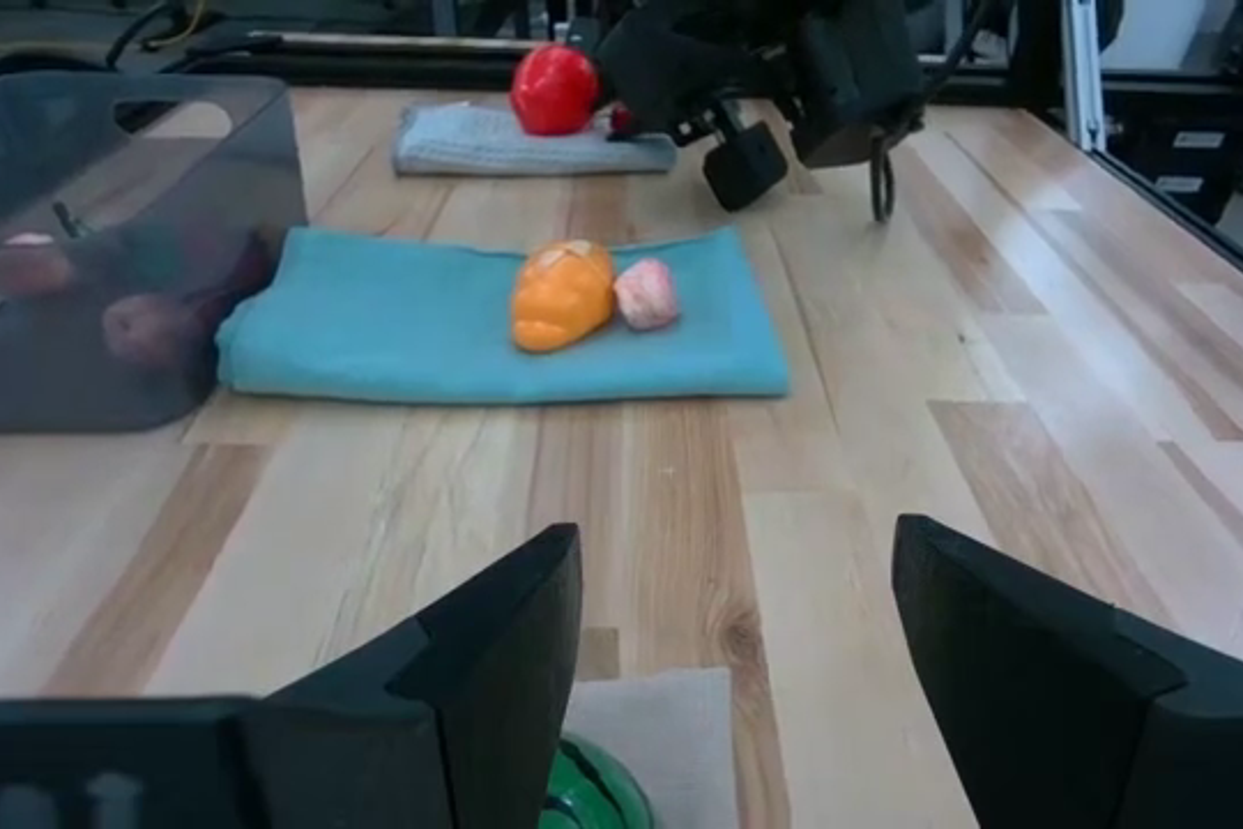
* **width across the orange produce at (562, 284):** 4.4cm
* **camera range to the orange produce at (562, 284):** 32.3cm
